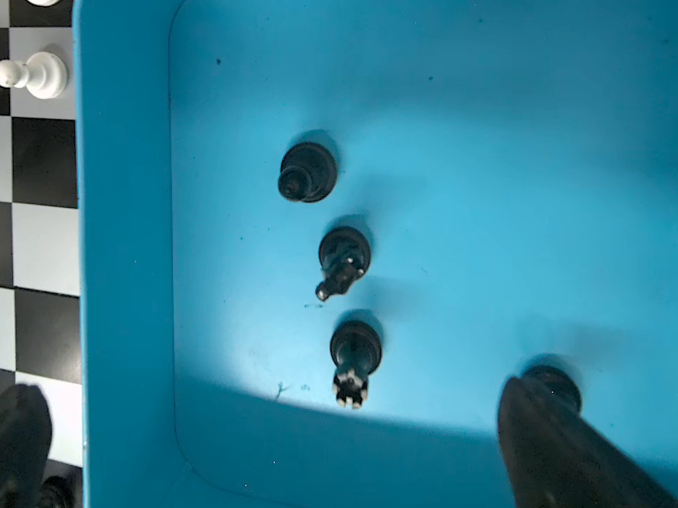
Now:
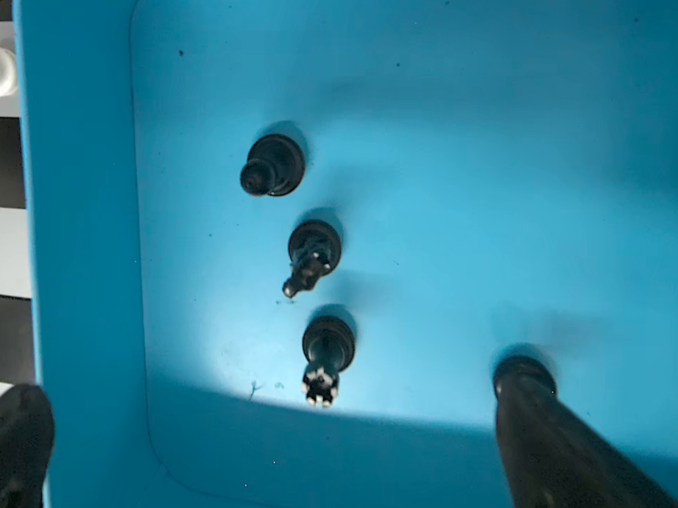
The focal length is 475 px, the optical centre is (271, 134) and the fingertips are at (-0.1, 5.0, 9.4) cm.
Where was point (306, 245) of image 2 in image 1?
[338, 250]
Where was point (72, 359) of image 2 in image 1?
[109, 356]
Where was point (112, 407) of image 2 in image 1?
[143, 404]
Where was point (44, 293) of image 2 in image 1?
[92, 292]
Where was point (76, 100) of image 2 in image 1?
[123, 106]
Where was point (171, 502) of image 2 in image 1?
[195, 500]
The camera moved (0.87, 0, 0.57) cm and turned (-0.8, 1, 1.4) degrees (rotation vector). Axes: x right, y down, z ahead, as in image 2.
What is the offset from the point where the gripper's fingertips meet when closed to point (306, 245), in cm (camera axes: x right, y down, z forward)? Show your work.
In image 1: (338, 250)
Lens distortion: small
With the camera's turn undone = (338, 250) rotated by (0.8, -1, -1.4) degrees = (332, 241)
Parallax in x = 332 - 306 = 26 px
Pixels from centre = 332 - 271 = 61 px
Depth = (focal length * move right - pixels from centre * move ahead) / parallax = (475 * 0.87 - 61 * 0.57) / 26 = (413.25 - 34.77) / 26 = 378.48 / 26 = 14.6 cm
Right of the camera ≈ 1.1 cm
Down from the camera ≈ 3.2 cm
Offset = (right, down, depth) - fingertips = (1.1, 3.2, 14.6) - (-0.1, 5.0, 9.4) = (1.2, -1.8, 5.2) cm
Between the fingers? no
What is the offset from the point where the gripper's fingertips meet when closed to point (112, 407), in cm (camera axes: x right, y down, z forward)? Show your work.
In image 1: (143, 404)
Lens distortion: small
With the camera's turn undone = (143, 404) rotated by (0.8, -1, -1.4) degrees = (142, 400)
Parallax in x = 142 - 112 = 30 px
Pixels from centre = 142 - 271 = -129 px
Depth = (focal length * move right - pixels from centre * move ahead) / parallax = (475 * 0.87 - (-129) * 0.57) / 30 = (413.25 - (-73.53)) / 30 = 486.78 / 30 = 16.2 cm
Right of the camera ≈ -5.4 cm
Down from the camera ≈ 8.7 cm
Offset = (right, down, depth) - fingertips = (-5.4, 8.7, 16.2) - (-0.1, 5.0, 9.4) = (-5.3, 3.7, 6.8) cm
Between the fingers? no
